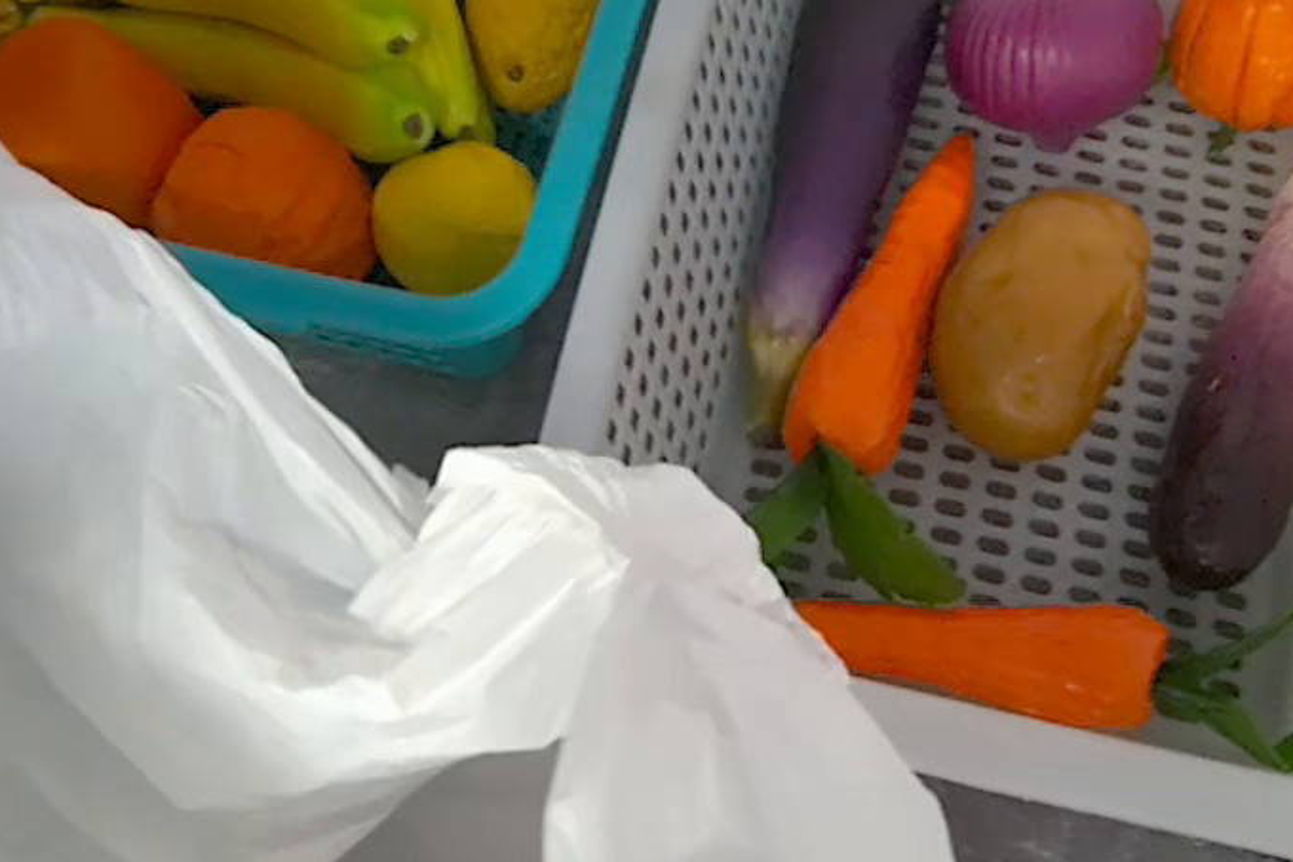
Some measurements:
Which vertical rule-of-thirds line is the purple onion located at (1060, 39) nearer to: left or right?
Right.

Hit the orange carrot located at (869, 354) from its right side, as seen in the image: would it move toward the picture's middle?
Yes.

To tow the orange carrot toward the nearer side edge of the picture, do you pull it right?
Yes.

